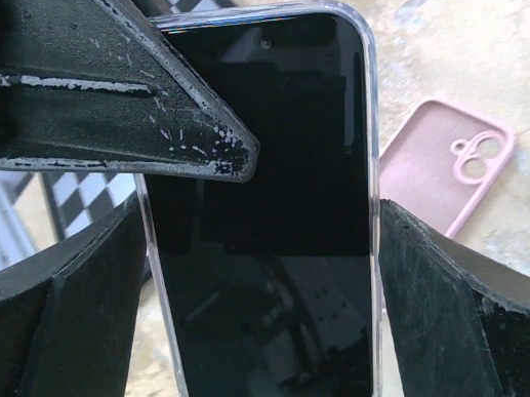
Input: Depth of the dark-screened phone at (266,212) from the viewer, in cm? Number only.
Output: 13.4
